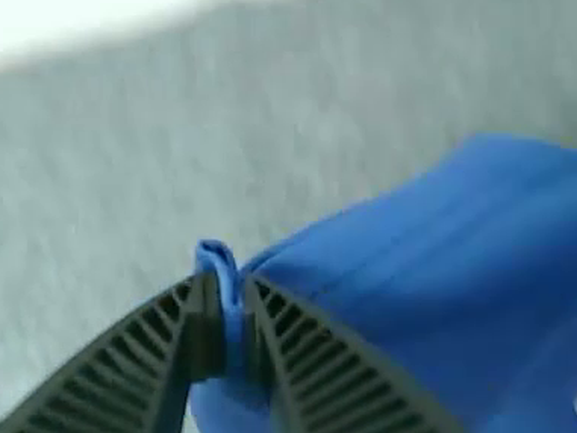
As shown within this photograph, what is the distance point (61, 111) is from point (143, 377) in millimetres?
396

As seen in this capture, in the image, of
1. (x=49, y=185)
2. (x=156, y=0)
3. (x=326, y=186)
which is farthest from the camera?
(x=156, y=0)

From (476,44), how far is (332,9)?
96 millimetres

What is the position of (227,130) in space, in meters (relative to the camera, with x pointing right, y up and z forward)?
(-0.038, 0.053, 0.422)

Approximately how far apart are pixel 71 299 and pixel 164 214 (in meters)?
0.073

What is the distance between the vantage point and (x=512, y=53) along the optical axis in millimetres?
400

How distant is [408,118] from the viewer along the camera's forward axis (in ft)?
1.306

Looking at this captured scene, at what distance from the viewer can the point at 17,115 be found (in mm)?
468

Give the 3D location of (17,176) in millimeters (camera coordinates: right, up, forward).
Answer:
(-180, 27, 447)

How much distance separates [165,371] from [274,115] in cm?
32.7

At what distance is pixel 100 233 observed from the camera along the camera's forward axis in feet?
1.363

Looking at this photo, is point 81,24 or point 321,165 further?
point 81,24

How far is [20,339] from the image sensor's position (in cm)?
40.3

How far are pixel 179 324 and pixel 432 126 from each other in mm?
304

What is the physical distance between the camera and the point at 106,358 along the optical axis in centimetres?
10.6

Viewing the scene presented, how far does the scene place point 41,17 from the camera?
49.5cm

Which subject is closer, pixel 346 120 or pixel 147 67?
pixel 346 120

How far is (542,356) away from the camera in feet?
0.692

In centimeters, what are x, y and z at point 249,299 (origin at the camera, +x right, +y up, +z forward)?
(-0.7, -1.5, 12.7)

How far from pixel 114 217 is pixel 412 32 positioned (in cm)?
21.7

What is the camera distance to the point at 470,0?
421 millimetres

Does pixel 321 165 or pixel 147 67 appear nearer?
pixel 321 165

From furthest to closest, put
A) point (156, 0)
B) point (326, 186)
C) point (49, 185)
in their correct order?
point (156, 0) → point (49, 185) → point (326, 186)
